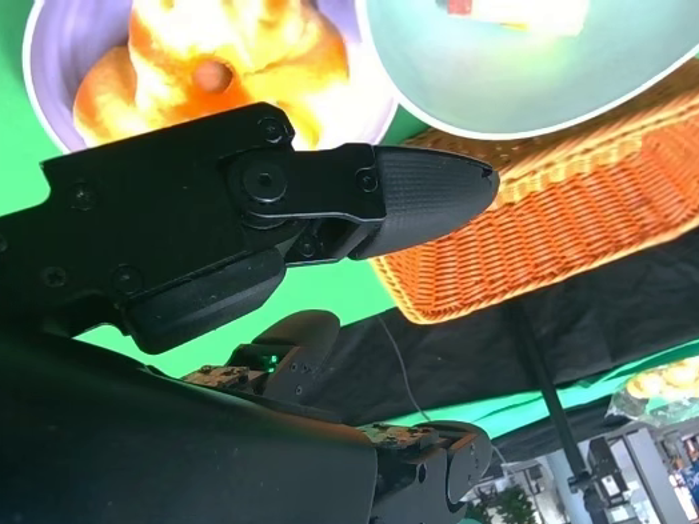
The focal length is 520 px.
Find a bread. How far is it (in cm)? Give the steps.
Location: (196, 59)
Endpoints: (90, 71), (347, 74)
Size in the image = √((347 − 90)² + (74 − 71)²) = 257 px
Physical size ≈ 12.6 cm
Distance = focal length × physical size / size in the image = 520 × 12.6 / 257 = 25.5 cm
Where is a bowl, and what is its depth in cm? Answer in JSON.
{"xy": [70, 34], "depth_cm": 24.5}
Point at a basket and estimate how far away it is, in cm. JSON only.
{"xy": [600, 190], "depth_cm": 47.3}
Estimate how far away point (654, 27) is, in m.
0.291
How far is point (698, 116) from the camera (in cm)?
38.7
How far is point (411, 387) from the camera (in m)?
0.909
